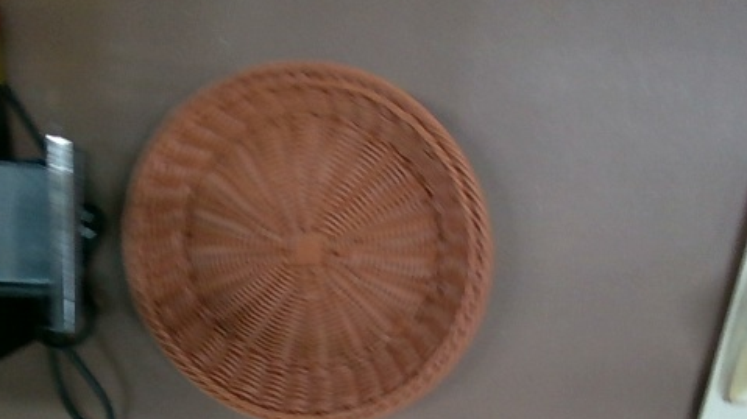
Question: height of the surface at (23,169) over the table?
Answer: 0.06m

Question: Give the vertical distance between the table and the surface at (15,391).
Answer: 0.00m

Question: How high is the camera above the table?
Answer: 0.52m

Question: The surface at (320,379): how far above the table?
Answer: 0.03m

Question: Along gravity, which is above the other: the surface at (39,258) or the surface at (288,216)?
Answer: the surface at (39,258)

